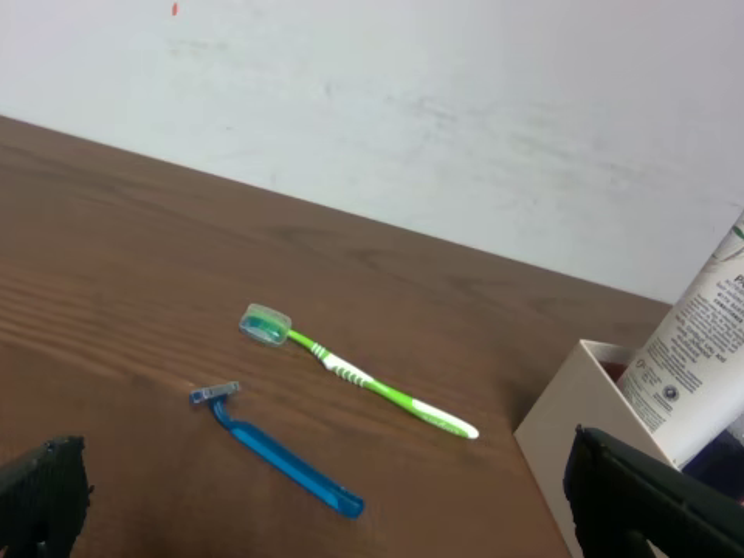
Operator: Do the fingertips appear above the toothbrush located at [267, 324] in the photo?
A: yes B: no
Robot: B
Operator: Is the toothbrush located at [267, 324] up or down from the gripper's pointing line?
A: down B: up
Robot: A
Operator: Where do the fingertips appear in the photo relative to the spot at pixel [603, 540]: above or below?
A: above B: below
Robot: A
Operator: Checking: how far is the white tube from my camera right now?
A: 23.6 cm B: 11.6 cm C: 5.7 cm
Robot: A
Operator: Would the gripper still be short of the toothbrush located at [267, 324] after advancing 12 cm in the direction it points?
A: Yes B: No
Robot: A
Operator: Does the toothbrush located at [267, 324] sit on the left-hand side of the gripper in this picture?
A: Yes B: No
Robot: A
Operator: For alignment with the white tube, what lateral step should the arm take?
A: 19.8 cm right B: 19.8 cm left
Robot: A
